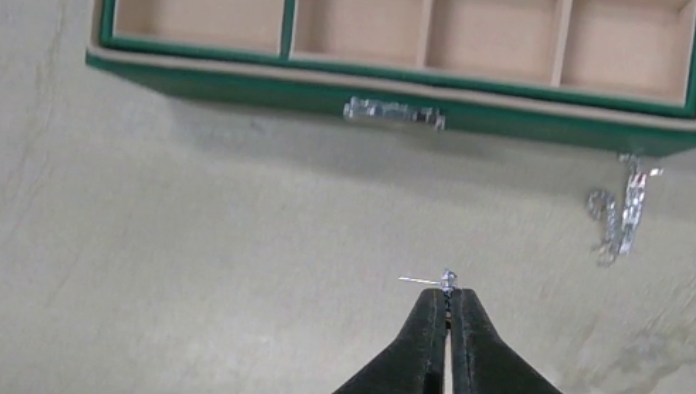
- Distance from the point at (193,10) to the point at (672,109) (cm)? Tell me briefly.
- The point at (193,10) lies at a distance from the point at (672,109) of about 18.2 centimetres.
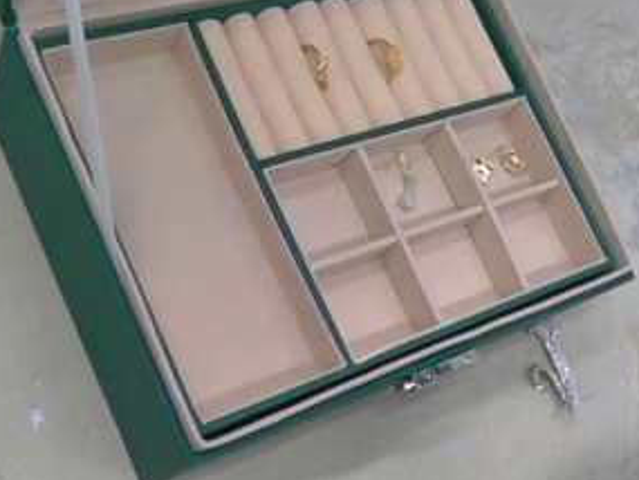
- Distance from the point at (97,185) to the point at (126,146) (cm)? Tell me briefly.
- The point at (97,185) lies at a distance from the point at (126,146) of about 4.2 centimetres.
